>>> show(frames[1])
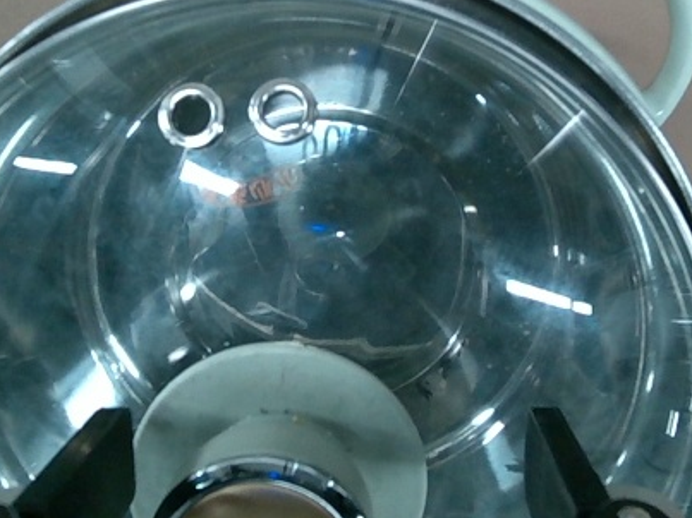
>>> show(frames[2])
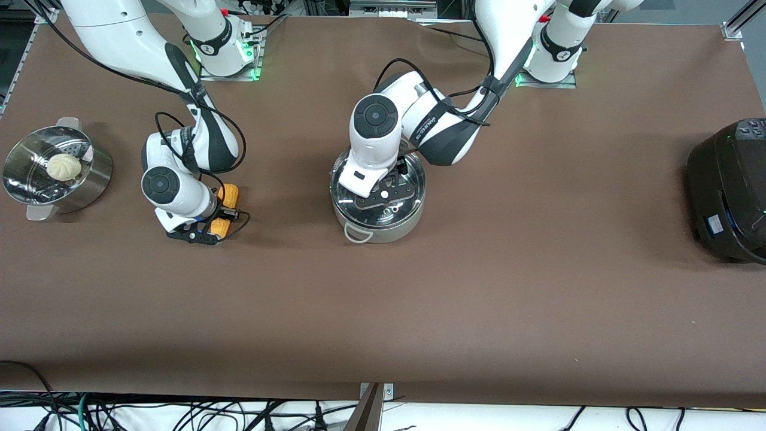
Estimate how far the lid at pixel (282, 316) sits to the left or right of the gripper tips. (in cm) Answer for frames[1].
Left: 1.6 cm
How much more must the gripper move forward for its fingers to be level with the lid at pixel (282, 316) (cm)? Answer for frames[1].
Around 2.8 cm
